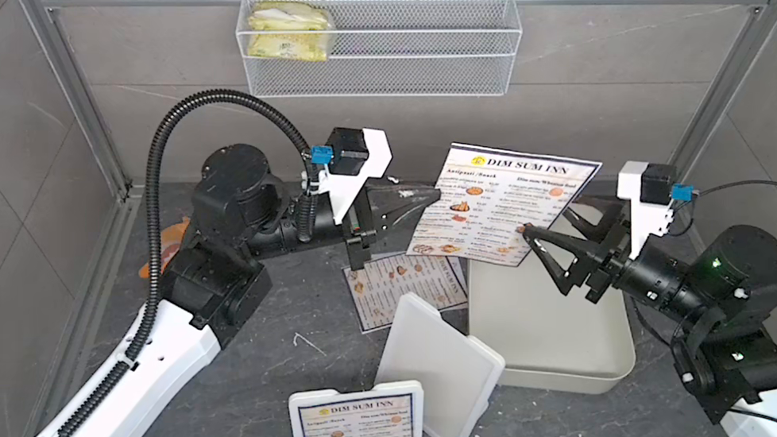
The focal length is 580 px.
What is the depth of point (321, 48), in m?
0.888
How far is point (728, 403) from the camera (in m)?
0.514
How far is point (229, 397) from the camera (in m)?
0.932
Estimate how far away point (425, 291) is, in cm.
105.5
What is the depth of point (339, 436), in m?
0.750
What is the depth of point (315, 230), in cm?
54.1
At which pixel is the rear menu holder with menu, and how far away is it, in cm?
(459, 373), 75.2 cm
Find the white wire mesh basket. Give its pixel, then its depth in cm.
(462, 48), 90.6 cm
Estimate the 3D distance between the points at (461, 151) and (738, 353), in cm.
31.6
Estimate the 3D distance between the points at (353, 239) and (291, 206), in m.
0.071
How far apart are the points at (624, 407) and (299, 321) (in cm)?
55.0
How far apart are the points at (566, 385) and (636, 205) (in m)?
0.458
